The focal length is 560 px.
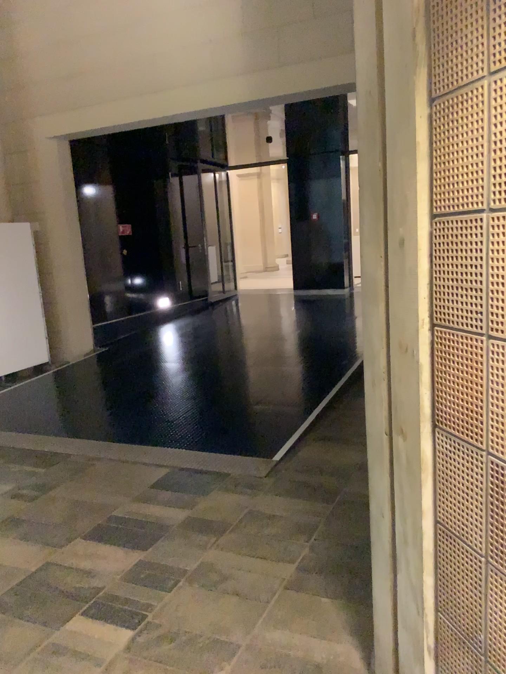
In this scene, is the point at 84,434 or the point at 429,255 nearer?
the point at 429,255

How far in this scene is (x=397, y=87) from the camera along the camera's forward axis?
52.9 inches

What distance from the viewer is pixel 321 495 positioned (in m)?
3.38

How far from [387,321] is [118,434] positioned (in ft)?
12.7

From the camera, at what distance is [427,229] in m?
1.31

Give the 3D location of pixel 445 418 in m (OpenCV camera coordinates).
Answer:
(0.45, 0.20, 1.33)

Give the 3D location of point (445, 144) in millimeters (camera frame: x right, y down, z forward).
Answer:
(412, -410, 1211)

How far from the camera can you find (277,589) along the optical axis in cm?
249

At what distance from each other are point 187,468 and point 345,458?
3.62 feet

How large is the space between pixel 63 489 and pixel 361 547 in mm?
2003

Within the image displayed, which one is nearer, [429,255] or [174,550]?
[429,255]

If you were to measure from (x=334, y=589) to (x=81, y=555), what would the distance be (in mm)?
1300

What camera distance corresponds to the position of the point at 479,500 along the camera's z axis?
1229 mm

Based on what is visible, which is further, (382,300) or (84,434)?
(84,434)

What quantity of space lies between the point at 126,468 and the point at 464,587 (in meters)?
3.01

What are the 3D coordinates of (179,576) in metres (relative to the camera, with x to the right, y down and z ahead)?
(-0.35, 1.13, 2.63)

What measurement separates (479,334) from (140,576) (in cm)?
212

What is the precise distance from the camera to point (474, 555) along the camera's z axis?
50.0 inches

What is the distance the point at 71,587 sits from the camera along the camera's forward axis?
261 cm

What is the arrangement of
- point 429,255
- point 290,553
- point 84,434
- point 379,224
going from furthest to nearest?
point 84,434, point 290,553, point 379,224, point 429,255

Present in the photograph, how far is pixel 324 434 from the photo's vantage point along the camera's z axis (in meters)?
4.40

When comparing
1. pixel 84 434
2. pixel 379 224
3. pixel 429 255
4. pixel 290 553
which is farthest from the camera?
pixel 84 434

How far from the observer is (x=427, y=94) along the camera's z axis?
126 centimetres
